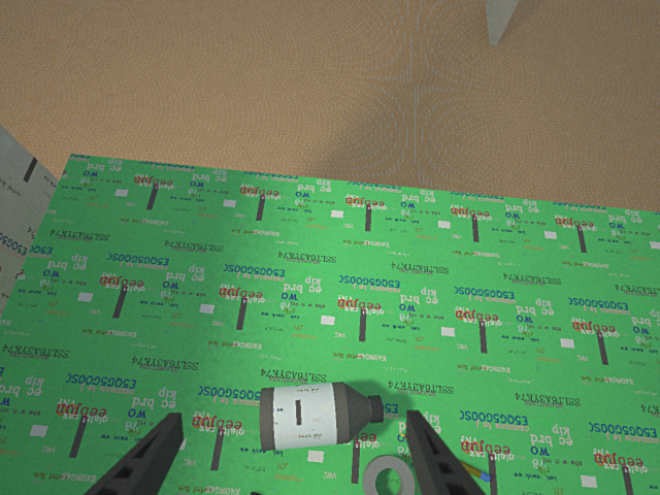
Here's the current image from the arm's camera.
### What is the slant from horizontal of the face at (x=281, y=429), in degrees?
approx. 22°

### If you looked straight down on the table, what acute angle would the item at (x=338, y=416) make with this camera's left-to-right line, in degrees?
approx. 5°

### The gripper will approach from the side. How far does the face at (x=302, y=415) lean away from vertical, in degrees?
approx. 90°

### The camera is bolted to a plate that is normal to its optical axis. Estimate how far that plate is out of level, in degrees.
approx. 24°

